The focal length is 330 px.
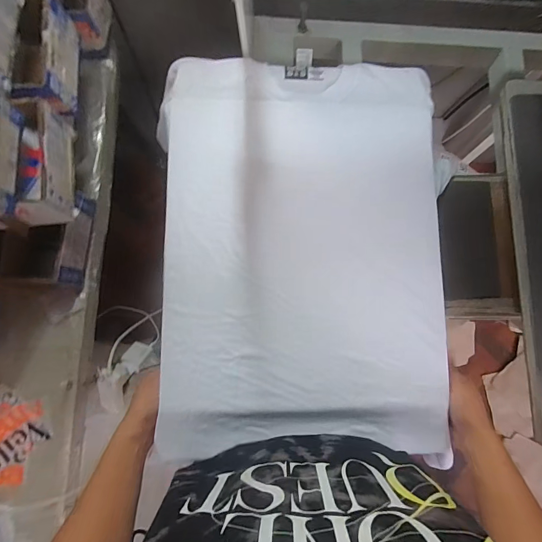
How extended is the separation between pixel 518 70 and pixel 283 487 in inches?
34.11

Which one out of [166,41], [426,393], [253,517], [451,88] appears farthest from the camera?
[451,88]

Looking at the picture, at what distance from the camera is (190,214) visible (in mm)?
499

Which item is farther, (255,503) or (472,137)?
(472,137)

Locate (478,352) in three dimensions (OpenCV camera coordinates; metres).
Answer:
(0.880, 0.346, 1.336)

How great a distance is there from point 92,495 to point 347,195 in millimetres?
496

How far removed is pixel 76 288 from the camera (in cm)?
61.8

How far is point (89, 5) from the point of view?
2.058ft

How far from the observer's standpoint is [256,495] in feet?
0.929

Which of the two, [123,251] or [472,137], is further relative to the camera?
[472,137]

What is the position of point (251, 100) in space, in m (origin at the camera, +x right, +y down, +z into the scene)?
(-0.028, -0.269, 0.533)

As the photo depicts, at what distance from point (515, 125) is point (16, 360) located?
0.955 m

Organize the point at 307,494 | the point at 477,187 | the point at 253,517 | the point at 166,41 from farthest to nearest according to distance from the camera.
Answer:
1. the point at 166,41
2. the point at 477,187
3. the point at 307,494
4. the point at 253,517

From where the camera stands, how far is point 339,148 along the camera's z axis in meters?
0.497

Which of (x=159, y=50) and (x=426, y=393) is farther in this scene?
(x=159, y=50)

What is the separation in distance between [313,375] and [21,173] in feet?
1.618

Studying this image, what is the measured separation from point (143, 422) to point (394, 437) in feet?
1.131

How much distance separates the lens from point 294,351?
18.29 inches

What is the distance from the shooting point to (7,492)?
58.2 centimetres

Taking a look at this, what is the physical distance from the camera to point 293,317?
0.472 metres

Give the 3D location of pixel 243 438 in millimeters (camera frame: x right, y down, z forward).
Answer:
(-35, 227, 458)

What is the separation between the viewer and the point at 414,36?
65.0cm

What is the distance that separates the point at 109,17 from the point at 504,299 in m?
0.910
